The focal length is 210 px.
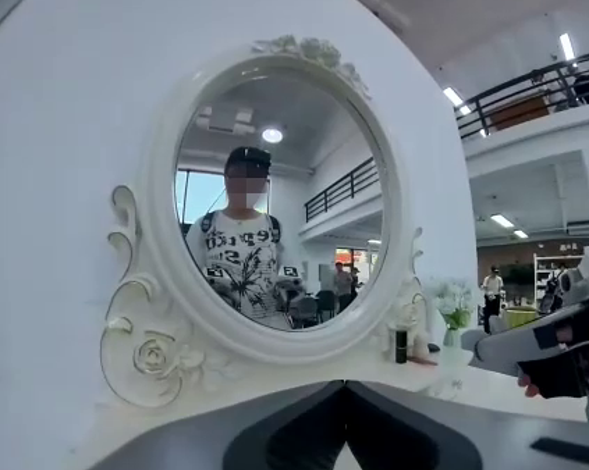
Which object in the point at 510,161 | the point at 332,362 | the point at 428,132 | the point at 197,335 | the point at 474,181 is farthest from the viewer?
the point at 474,181

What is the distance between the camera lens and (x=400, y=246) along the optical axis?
44.3cm

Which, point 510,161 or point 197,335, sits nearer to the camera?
point 197,335

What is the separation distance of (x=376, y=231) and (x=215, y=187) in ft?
1.20

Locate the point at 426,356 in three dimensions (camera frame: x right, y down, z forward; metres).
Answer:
(0.288, 0.267, 0.353)

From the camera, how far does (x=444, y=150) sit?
74.3 centimetres

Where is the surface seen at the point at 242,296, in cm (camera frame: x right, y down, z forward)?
(-8.4, 9.5, 32.7)

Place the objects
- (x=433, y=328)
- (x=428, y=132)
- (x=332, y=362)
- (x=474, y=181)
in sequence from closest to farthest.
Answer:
(x=332, y=362), (x=433, y=328), (x=428, y=132), (x=474, y=181)

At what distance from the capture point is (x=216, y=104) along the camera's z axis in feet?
1.25

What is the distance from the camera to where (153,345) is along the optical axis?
0.809 feet

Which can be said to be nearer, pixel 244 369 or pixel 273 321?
pixel 244 369

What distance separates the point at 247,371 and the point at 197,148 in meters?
0.37

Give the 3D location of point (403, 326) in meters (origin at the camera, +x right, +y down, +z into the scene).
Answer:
(0.240, 0.202, 0.398)

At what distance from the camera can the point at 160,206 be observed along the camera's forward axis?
11.47 inches

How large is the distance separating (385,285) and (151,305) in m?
0.42

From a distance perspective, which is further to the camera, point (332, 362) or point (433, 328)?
point (433, 328)

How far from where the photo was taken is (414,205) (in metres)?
0.50

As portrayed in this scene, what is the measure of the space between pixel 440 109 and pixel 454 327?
104.1cm

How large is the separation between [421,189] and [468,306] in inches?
14.19

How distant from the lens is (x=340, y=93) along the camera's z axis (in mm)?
499

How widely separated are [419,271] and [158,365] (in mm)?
570

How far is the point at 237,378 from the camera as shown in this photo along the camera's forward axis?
279mm

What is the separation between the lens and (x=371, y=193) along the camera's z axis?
51.9cm
